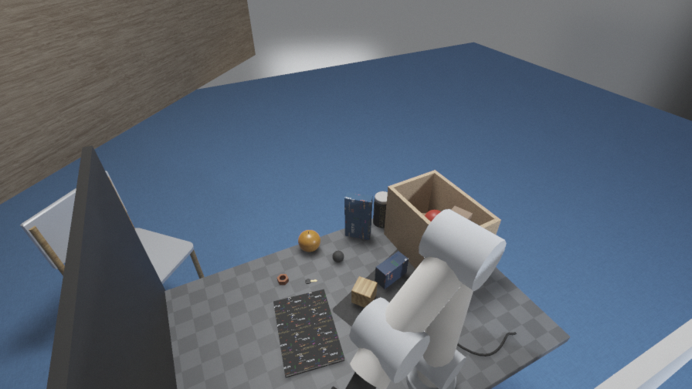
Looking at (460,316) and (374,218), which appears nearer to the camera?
(460,316)

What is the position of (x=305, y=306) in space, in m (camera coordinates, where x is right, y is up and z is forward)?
(-0.121, -0.334, 1.076)

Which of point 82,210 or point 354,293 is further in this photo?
point 354,293

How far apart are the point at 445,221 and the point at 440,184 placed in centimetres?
69.9

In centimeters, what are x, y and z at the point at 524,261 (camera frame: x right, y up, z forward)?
(119.9, -45.0, 242.2)

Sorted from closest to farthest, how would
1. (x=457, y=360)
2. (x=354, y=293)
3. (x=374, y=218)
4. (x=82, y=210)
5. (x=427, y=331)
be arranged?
(x=82, y=210)
(x=427, y=331)
(x=457, y=360)
(x=354, y=293)
(x=374, y=218)

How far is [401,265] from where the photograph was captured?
3.722 feet

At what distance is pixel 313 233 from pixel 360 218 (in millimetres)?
171

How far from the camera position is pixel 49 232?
1578 millimetres

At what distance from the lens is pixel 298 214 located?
9.215 ft

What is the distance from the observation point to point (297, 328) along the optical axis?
1.018m

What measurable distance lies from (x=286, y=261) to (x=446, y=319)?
0.684 metres

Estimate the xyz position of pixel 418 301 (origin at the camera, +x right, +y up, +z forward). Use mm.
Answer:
(116, -169, 570)

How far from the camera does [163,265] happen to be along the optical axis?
1811 mm

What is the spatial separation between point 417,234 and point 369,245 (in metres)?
0.223

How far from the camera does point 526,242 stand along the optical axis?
255.7 centimetres

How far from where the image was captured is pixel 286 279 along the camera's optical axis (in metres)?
1.150

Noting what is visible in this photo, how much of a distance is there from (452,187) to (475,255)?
69.3 cm

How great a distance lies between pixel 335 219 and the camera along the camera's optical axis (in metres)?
2.758

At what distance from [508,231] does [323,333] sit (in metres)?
2.077

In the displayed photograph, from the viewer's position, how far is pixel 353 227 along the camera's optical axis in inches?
50.71

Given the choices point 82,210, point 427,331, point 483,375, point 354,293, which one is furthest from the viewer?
point 354,293
